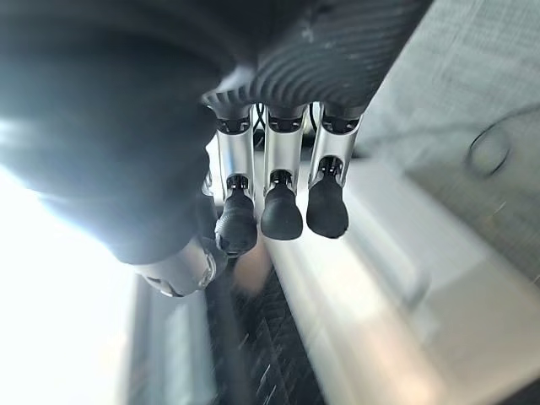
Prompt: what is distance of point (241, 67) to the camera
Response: around 6.1cm

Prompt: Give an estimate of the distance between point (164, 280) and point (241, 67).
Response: around 6.7cm

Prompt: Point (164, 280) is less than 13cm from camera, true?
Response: yes

